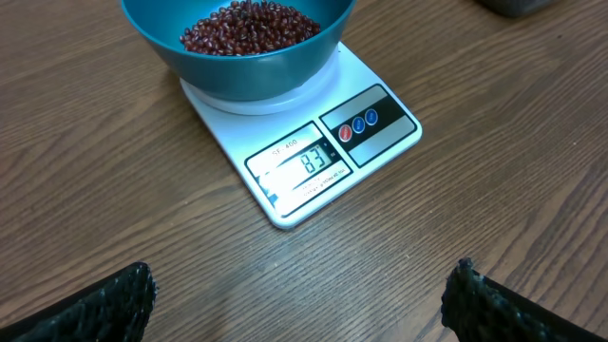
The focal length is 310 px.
Q1. If you want to line up with the blue bowl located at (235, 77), is it a left or a right move?
A1. left

Q2. find the forward offset of the blue bowl from the fingertips along the gripper's axis
[m] Number only.
A2. 0.13

Q3. How far is the scale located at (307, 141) from where the fingertips are? [m] Number only.
A3. 0.16

Q4. What's the vertical misalignment between the gripper heading and the blue bowl, seen in the wrist cam? [m] Number only. Count down as positive.
A4. -0.04

